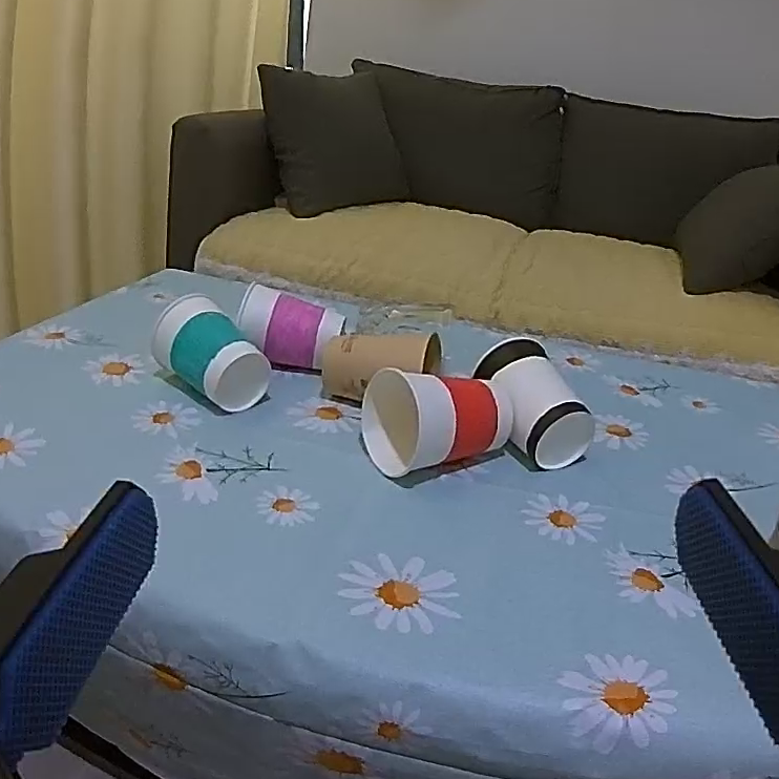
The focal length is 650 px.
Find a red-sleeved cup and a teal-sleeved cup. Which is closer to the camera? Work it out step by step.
Red-sleeved cup: at (416, 418), depth ≈ 41.7 cm
Teal-sleeved cup: at (199, 346), depth ≈ 48.9 cm
Compare the depths: 41.7 < 48.9
Closer: red-sleeved cup
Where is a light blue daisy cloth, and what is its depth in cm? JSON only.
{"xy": [474, 678], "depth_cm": 27.2}
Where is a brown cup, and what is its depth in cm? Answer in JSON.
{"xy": [352, 360], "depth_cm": 51.7}
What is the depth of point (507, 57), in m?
1.562
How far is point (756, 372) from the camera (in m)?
0.918
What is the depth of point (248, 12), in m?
1.621
